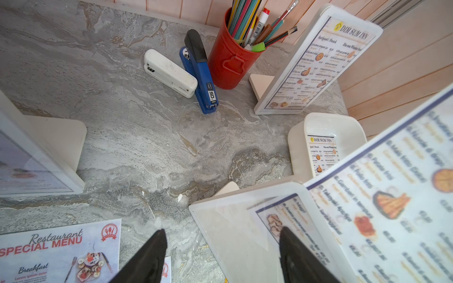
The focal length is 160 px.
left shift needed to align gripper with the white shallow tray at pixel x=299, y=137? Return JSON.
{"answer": false}

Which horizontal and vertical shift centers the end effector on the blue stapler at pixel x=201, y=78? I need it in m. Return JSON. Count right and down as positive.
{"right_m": -0.041, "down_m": -0.056}

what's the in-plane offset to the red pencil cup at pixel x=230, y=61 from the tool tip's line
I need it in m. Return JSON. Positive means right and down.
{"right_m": 0.015, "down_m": -0.084}

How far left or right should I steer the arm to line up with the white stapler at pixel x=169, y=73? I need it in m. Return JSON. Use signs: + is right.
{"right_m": -0.098}

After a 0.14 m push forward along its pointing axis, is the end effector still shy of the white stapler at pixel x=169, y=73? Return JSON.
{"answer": true}

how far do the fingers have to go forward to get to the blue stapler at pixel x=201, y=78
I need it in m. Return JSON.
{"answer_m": 0.269}

